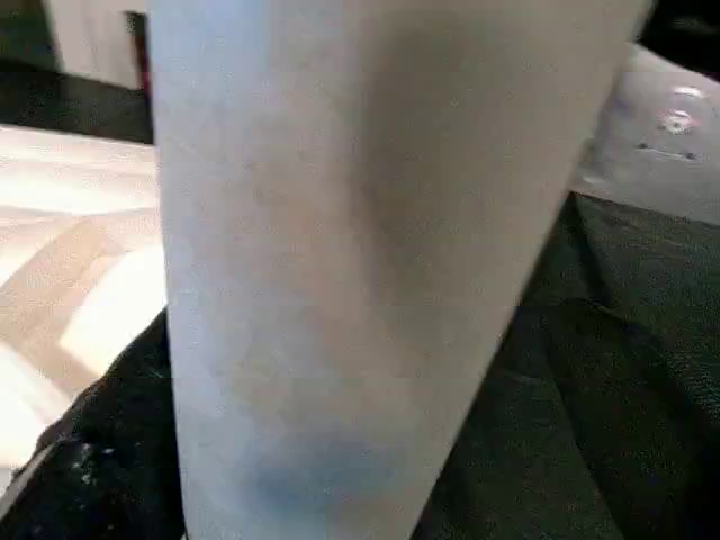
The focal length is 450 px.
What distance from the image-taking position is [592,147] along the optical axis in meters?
0.605

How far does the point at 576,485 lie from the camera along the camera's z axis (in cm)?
26.0

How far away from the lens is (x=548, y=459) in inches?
10.62

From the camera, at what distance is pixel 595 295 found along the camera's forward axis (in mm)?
425

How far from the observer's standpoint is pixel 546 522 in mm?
238

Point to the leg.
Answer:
(336, 270)
